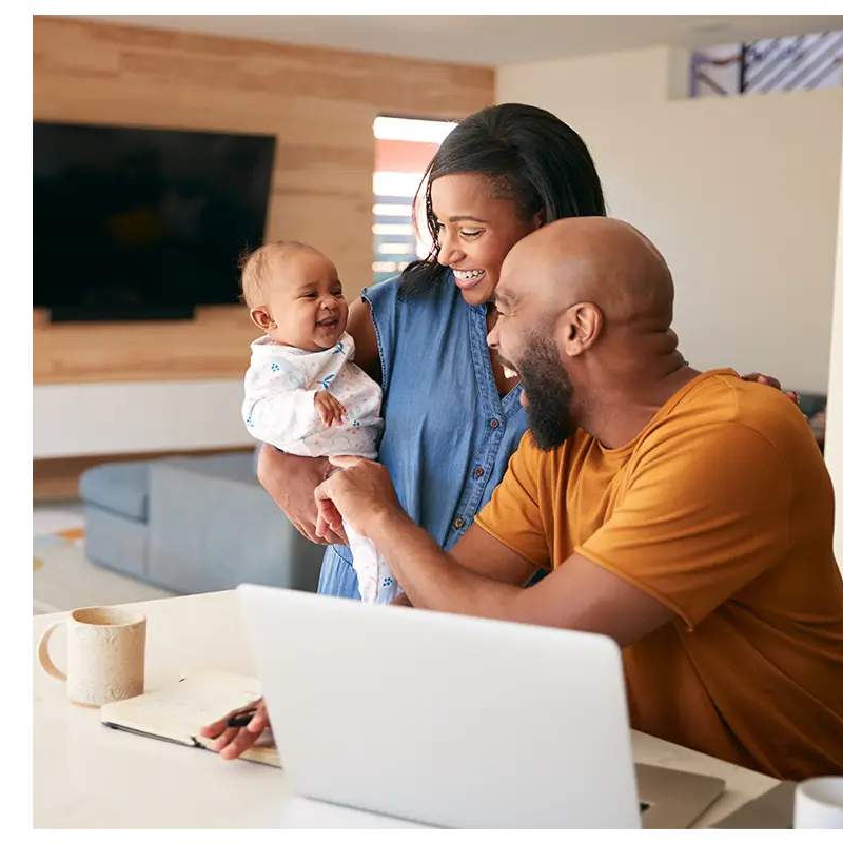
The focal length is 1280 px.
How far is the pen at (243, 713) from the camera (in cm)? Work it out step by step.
Opposite edges: (225, 722), (262, 702)
Actual size across the view: about 4.0 cm
Apparent size = sqrt((262 - 225)^2 + (722 - 702)^2) = 42 px
Distance from the camera = focal length * actual size / apparent size = 1280 * 4.0 / 42 = 121.9 cm
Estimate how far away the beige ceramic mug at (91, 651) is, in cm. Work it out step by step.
Opposite edges: (37, 656), (144, 656)
Actual size across the view: about 11.2 cm
Apparent size = 144 - 37 = 107 px
Distance from the camera = focal length * actual size / apparent size = 1280 * 11.2 / 107 = 134.0 cm
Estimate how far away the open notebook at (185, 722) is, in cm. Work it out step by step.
Opposite edges: (100, 710), (277, 752)
Actual size across the view: about 18.5 cm
Apparent size = sqrt((277 - 100)^2 + (752 - 710)^2) = 182 px
Distance from the camera = focal length * actual size / apparent size = 1280 * 18.5 / 182 = 130.1 cm
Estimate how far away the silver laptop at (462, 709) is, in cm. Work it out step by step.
Opposite edges: (261, 693), (632, 749)
Actual size across the view: about 29.4 cm
Apparent size = sqrt((632 - 261)^2 + (749 - 693)^2) = 375 px
Distance from the camera = focal length * actual size / apparent size = 1280 * 29.4 / 375 = 100.4 cm
